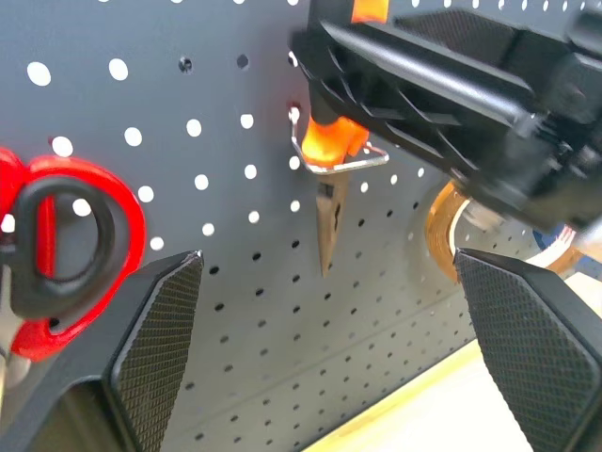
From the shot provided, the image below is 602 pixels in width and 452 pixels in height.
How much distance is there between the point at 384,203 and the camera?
0.757 feet

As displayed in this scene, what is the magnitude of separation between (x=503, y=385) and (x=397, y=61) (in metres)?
0.08

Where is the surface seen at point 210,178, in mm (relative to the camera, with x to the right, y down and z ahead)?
(-40, -22, 162)

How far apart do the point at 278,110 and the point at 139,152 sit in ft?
0.20

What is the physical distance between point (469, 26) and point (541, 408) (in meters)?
0.13

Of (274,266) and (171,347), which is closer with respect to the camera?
(171,347)

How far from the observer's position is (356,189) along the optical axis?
21.3cm

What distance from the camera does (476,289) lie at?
0.311ft

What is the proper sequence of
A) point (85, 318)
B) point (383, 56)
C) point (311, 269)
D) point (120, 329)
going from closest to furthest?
1. point (120, 329)
2. point (383, 56)
3. point (85, 318)
4. point (311, 269)

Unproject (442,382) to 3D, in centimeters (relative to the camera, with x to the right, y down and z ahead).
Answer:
(13.7, 15.1, 35.9)

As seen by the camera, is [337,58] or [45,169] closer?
[337,58]

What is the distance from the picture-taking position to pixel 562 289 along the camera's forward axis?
0.07 m

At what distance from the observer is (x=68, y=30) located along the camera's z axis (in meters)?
0.12

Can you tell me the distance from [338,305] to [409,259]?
0.216 feet

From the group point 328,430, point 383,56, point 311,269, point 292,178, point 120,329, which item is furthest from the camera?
point 328,430

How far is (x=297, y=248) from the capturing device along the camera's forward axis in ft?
0.68

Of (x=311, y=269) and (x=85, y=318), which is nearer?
(x=85, y=318)

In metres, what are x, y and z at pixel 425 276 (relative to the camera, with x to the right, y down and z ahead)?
(0.100, 0.039, 0.297)

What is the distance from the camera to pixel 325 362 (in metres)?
0.28

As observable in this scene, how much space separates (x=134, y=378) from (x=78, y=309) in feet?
0.35

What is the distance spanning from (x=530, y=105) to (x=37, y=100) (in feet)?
0.48

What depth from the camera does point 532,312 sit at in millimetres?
71

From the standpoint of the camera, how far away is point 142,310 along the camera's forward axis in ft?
0.23
